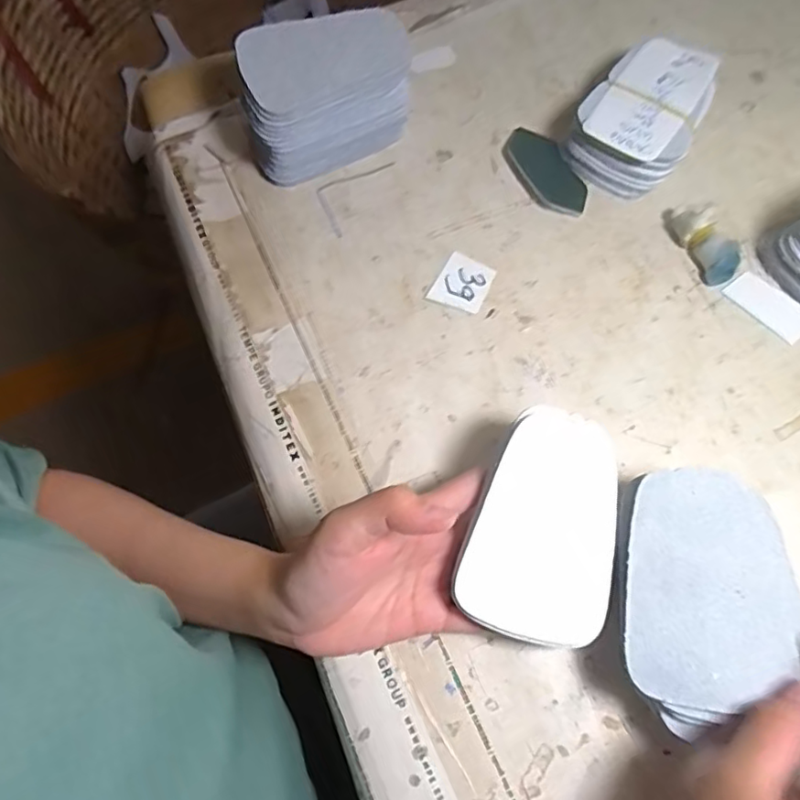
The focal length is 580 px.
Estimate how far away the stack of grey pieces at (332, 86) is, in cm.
38.3
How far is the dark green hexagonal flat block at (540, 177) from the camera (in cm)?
39.1
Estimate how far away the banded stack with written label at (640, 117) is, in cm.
39.0
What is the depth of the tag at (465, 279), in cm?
36.8
